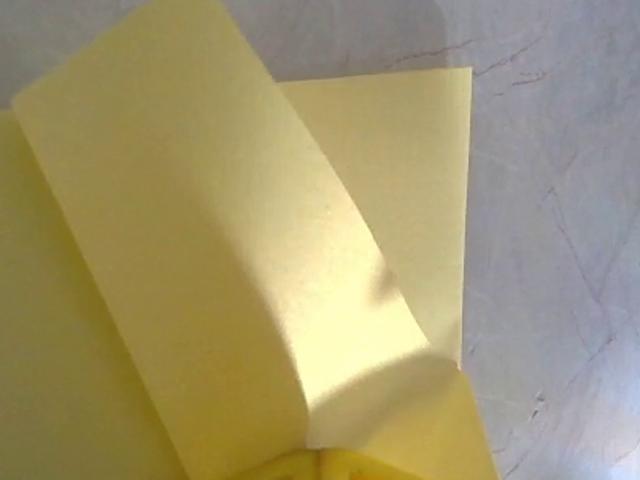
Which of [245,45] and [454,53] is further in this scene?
[454,53]

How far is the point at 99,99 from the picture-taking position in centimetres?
6.1

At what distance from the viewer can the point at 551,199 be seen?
0.424 ft

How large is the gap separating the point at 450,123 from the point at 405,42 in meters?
0.017

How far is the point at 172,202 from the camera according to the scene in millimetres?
69

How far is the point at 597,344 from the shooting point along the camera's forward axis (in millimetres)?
159

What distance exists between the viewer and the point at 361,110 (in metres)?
0.087

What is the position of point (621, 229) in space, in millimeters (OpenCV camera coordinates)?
(76, -3, 156)

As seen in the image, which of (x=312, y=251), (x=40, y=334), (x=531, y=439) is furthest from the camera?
(x=531, y=439)

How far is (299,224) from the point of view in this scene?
0.271 feet

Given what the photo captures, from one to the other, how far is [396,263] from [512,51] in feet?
0.145

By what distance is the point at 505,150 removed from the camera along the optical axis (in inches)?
4.50

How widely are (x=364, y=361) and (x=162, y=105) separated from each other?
50 millimetres

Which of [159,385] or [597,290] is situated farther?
[597,290]

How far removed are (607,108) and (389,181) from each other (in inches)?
2.87

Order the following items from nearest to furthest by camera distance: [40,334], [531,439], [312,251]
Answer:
[40,334], [312,251], [531,439]

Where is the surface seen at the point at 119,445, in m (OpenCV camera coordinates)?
(-0.023, 0.024, 0.071)

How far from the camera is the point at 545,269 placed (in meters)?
0.133

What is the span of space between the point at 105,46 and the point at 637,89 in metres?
0.131

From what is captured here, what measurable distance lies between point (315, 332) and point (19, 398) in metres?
0.039

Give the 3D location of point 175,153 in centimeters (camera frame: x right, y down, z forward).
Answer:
(-1.6, -0.9, 6.8)

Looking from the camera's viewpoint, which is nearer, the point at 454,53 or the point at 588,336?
the point at 454,53

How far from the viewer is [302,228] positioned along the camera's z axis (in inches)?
3.28
